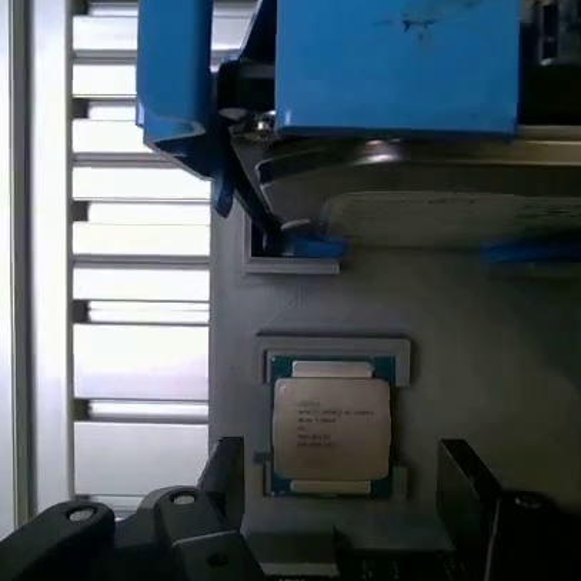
**Question:** Does the slats come before or after the image centre in a left-to-right scan?
[A] after
[B] before
**Answer:** B

**Question:** Does the grey tray near (513,359) appear somewhere other than right of the photo's centre?
[A] yes
[B] no
**Answer:** B

**Question:** In standard pixel coordinates, does the slats have a smaller x-coordinate than the cpu?
[A] no
[B] yes
**Answer:** B

